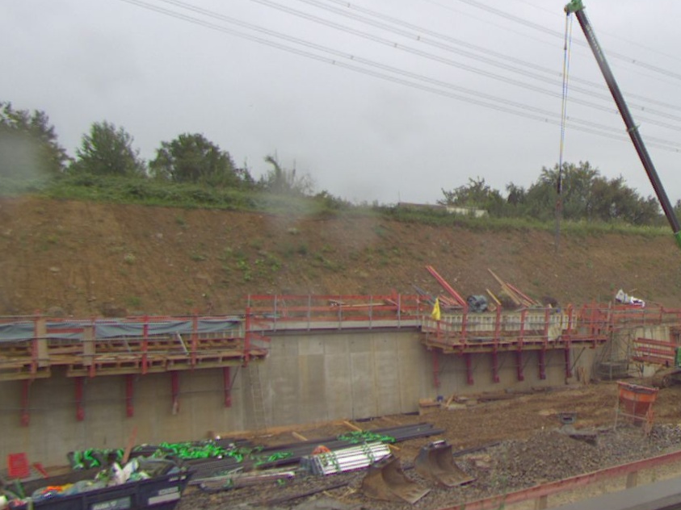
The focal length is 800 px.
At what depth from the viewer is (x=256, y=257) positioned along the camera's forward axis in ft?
139

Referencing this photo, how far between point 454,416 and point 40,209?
21.9 m

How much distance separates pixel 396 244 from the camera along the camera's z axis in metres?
48.0

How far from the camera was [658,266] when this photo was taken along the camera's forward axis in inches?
2288

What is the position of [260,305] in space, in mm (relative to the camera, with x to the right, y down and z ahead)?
(-3221, 2058, 34570)

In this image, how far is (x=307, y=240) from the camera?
45.5 metres

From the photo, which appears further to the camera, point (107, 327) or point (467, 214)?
point (467, 214)

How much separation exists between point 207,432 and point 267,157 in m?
28.3

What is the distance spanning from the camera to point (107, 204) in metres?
42.6

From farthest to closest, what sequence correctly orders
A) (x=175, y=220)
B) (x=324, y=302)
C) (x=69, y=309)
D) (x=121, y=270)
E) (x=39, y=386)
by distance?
(x=175, y=220), (x=324, y=302), (x=121, y=270), (x=69, y=309), (x=39, y=386)

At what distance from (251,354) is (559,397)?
13957mm

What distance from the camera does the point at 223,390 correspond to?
33.8m

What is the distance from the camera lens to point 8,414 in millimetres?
30109

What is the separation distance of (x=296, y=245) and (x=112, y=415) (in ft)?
51.4

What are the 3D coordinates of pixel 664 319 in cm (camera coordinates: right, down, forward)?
(2190, 414, 5153)

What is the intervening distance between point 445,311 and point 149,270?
15.0 meters

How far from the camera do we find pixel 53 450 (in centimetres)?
3056

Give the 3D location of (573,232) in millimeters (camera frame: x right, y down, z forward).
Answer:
(17386, -1609, 57853)

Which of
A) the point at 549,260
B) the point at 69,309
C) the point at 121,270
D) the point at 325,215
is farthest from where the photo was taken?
the point at 549,260

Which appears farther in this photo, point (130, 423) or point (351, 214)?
point (351, 214)

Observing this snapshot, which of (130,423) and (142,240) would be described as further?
(142,240)

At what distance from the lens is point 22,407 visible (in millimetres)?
29947

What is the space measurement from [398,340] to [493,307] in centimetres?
846
